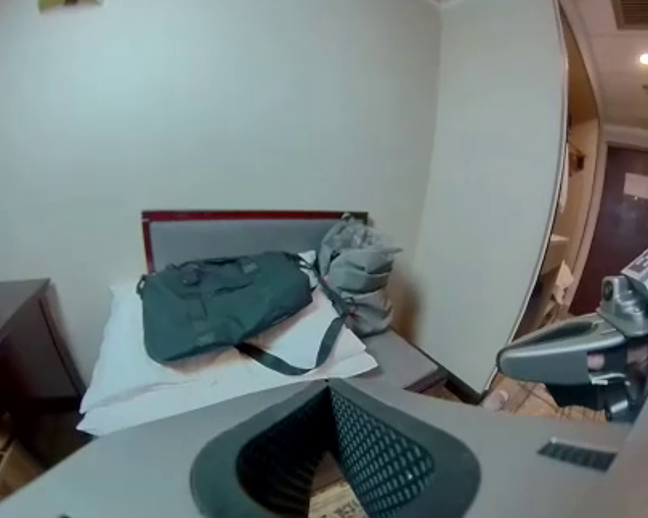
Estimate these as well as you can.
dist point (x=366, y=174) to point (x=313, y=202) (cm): 29.4
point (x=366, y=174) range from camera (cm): 105.8
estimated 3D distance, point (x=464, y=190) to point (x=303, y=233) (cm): 84.9
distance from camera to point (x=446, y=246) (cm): 124.5
